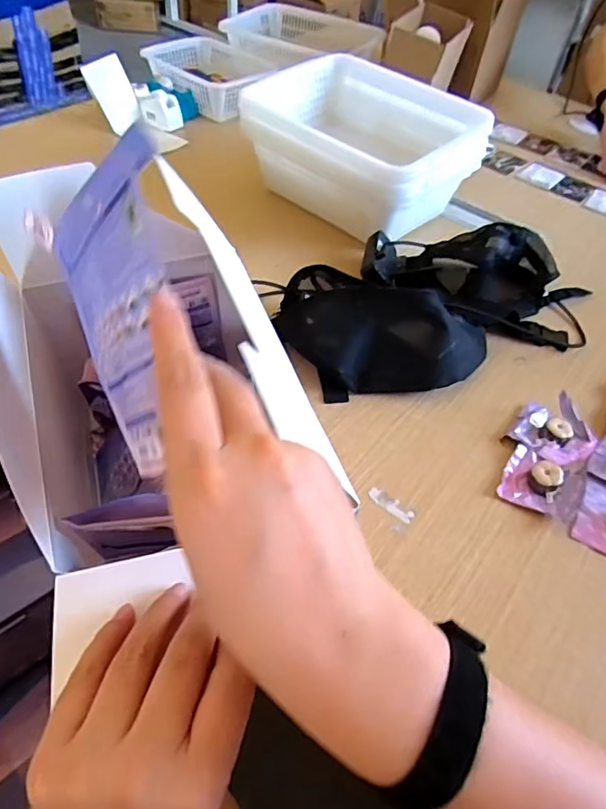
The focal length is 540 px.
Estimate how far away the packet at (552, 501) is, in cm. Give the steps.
Edge pixels: (503, 469), (582, 493)
Real span ≈ 9.0 cm
Span in the image = √((582 − 503)² + (493 − 469)²) = 83 px
Depth = focal length × real span / span in the image = 540 × 9.0 / 83 = 58.6 cm
